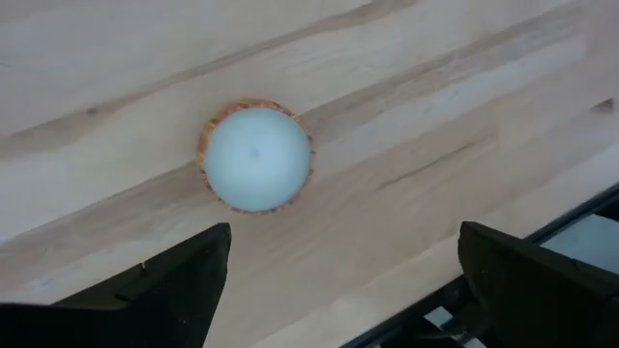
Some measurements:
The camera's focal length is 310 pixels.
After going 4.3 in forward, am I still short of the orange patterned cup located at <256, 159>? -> No
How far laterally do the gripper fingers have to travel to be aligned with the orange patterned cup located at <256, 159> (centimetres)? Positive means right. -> -3.9
